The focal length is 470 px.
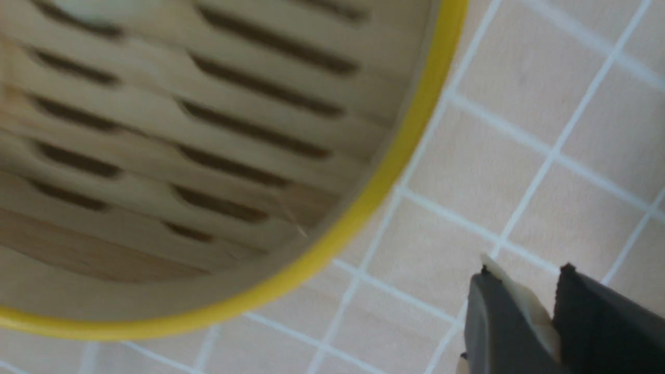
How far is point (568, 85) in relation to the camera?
0.618ft

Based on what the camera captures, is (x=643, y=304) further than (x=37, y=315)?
Yes

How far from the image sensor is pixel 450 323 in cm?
21.9

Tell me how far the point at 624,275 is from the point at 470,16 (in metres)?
0.132

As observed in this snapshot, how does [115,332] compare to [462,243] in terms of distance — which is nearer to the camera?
[115,332]

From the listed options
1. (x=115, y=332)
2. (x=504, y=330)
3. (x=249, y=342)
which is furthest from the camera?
(x=249, y=342)

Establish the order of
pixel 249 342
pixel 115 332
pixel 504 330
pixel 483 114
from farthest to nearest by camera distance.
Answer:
pixel 249 342
pixel 483 114
pixel 115 332
pixel 504 330

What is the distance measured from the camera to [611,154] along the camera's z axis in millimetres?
196

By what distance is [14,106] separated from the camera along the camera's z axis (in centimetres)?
17.7

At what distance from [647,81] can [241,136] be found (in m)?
0.161

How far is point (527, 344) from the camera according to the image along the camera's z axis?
9.3 centimetres

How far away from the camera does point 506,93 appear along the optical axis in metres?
0.190

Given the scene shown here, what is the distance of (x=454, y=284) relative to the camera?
0.704 ft

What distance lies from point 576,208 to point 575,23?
7.6cm

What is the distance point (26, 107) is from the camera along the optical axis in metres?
0.178

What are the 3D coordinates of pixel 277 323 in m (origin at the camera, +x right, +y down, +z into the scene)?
(-0.027, 0.062, 0.224)

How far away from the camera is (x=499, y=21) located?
18.1 cm

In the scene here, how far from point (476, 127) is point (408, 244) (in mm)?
58

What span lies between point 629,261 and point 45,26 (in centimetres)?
25.2

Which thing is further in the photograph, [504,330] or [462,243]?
[462,243]

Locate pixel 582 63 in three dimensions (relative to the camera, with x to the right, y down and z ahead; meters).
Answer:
(0.097, -0.051, 0.185)

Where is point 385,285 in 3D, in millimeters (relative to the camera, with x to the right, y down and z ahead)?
(24, 42, 216)

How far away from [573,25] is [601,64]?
1.9cm
